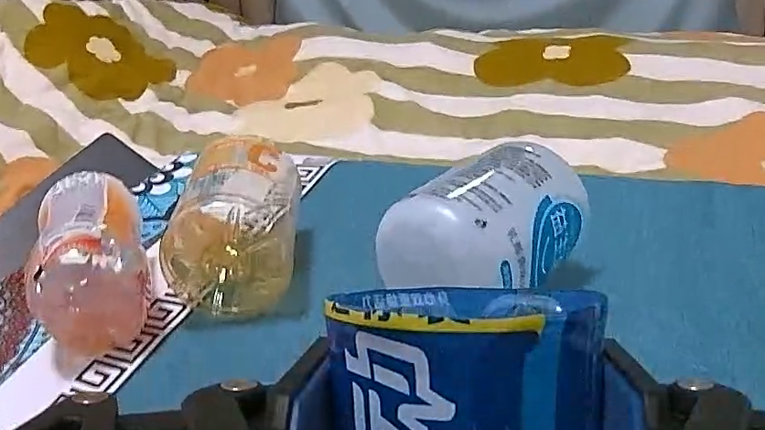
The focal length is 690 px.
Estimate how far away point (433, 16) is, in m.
1.628
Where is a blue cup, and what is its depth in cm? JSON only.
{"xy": [467, 418], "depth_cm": 10.7}
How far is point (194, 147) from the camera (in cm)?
99.7
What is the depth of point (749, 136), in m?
0.829
